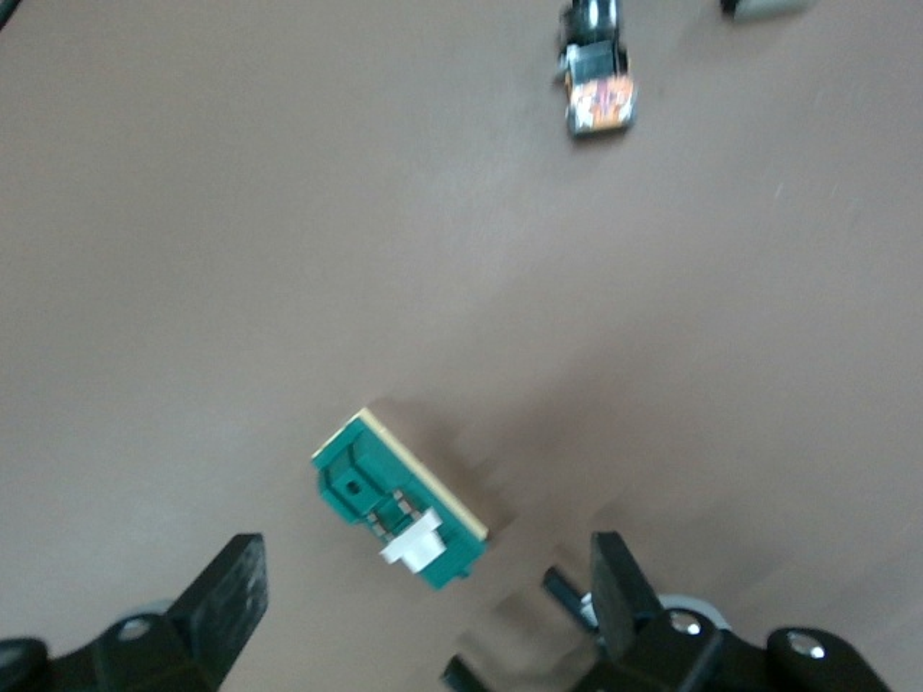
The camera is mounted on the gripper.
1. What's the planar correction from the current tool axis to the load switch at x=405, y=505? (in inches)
Left by 0.9 inches; down by 2.2 inches.
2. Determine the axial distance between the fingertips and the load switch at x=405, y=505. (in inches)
6.6 inches.
